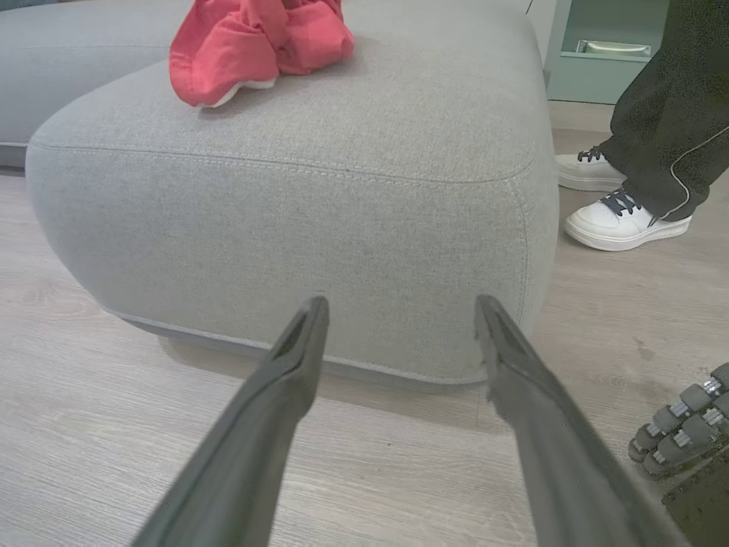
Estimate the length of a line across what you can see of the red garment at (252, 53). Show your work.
Real size ≈ 16.1 cm
Endpoints: (169, 53), (351, 53)
Size in pixels = 351 - 169 = 182 px
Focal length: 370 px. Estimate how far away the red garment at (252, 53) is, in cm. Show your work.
Depth = focal length · real size / size in pixels = 370 · 16.1 / 182 = 32.7 cm
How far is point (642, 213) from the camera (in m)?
0.736
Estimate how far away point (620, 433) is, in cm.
47.8
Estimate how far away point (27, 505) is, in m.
0.400
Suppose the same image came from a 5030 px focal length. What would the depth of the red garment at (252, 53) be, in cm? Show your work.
Depth = focal length · real size / size in pixels = 5030 · 16.1 / 182 = 445.0 cm
